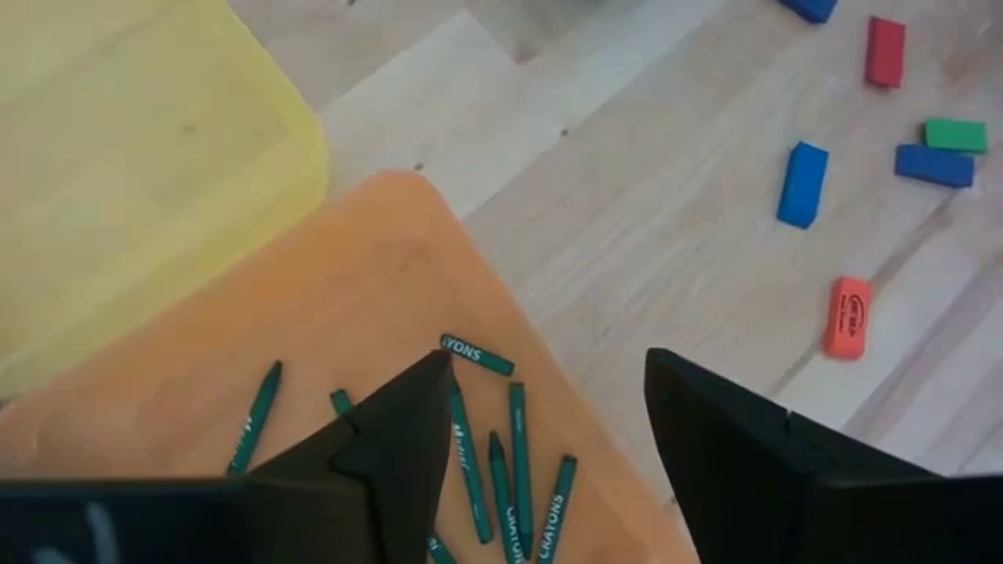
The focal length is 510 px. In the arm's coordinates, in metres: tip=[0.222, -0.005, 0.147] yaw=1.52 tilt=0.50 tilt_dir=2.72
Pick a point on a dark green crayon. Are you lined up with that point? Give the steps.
Dark green crayon: at (481, 357)
Going straight down, the gripper lands at: (468, 357)
Gap right in the image ≈ 0.007 m
Gap up in the image ≈ -0.001 m
Image right, in the arm's axes = (cos(yaw), sin(yaw)) = (cos(1.52), sin(1.52)) = (0.051, 0.999)
Image up, in the arm's axes = (-sin(yaw), cos(yaw)) = (-0.999, 0.051)
Move = gap right · image right + gap up · image up = 0.007 · (0.051, 0.999) + (-0.001) · (-0.999, 0.051) = (0.001, 0.007) m
Goal = tip + move = (0.222, -0.005) + (0.001, 0.007) = (0.223, 0.002) m
Distance to move = √(0.001² + 0.007²) = 0.007 m
Lined up (within 0.02 m)? 0.007 < 0.02, so yes
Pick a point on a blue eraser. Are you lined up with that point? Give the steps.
Blue eraser: at (809, 157)
Going straight down, the gripper lands at: (468, 357)
Gap right in the image ≈ 0.205 m
Gap up in the image ≈ 0.118 m
Image right, in the arm's axes = (cos(yaw), sin(yaw)) = (cos(1.52), sin(1.52)) = (0.051, 0.999)
Image up, in the arm's axes = (-sin(yaw), cos(yaw)) = (-0.999, 0.051)
Move = gap right · image right + gap up · image up = 0.205 · (0.051, 0.999) + 0.118 · (-0.999, 0.051) = (-0.107, 0.211) m
Goal = tip + move = (0.222, -0.005) + (-0.107, 0.211) = (0.115, 0.206) m
Distance to move = √((-0.107)² + 0.211²) = 0.237 m
Lined up (within 0.02 m)? 0.237 ≥ 0.02, so no
